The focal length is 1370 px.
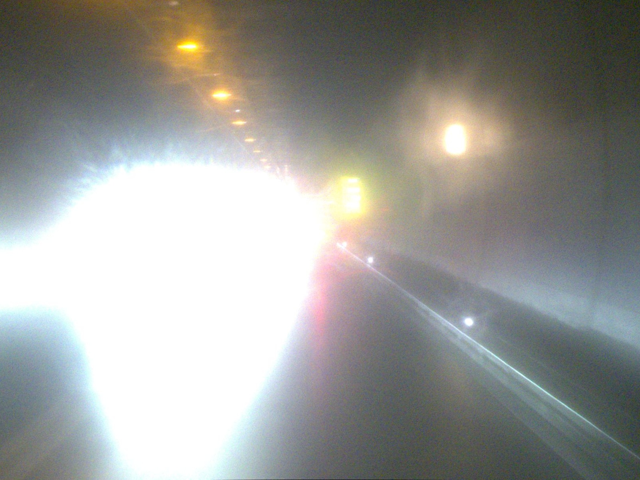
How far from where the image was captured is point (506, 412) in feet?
35.2

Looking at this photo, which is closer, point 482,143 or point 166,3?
point 166,3

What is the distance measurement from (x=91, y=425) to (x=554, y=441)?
331 centimetres

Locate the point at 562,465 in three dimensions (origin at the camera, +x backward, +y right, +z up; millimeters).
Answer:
(-8527, 1510, -1394)

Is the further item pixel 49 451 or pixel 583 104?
pixel 583 104

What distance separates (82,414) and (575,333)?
778 centimetres

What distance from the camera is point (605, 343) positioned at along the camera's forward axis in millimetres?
14652

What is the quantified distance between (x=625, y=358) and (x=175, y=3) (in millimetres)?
11067

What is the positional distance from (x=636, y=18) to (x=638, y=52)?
16.2 inches

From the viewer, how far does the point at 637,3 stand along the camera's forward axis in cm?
1374

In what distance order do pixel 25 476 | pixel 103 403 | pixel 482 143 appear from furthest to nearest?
pixel 482 143
pixel 103 403
pixel 25 476

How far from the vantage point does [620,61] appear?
14.9 metres

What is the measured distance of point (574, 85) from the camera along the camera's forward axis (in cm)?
1727

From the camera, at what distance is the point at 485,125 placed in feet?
85.9

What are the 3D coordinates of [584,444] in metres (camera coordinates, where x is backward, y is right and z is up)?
(-8.66, 1.67, -1.28)

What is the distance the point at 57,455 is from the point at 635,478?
3583 millimetres

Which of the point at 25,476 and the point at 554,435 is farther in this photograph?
the point at 554,435

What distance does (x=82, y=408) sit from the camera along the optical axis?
10869mm

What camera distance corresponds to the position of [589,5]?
15.6 meters

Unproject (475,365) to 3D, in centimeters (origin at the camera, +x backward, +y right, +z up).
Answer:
(-1395, 159, -127)

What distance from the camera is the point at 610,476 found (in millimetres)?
8151

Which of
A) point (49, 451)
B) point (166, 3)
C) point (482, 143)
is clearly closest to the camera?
point (49, 451)

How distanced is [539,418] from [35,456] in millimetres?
4010
